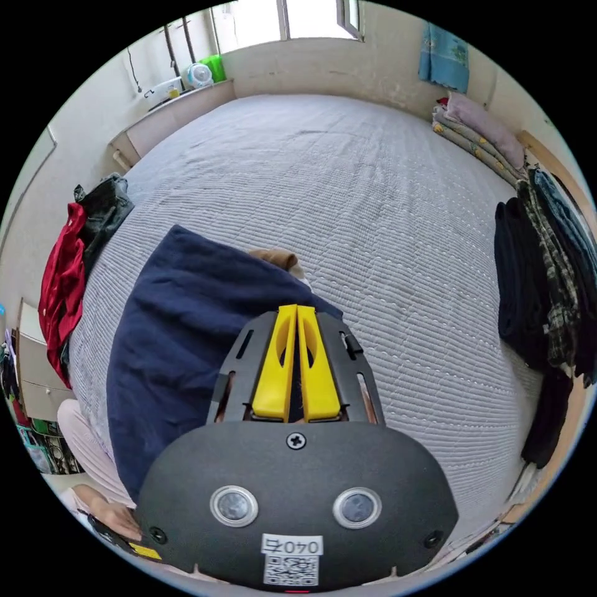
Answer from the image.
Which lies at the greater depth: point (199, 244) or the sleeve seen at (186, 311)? point (199, 244)
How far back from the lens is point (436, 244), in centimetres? 24.1
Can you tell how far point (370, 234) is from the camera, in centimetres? 25.2
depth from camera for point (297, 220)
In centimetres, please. 26.1
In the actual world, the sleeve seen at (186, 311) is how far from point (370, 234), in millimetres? 283
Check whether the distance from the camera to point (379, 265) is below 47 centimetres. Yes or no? Yes.
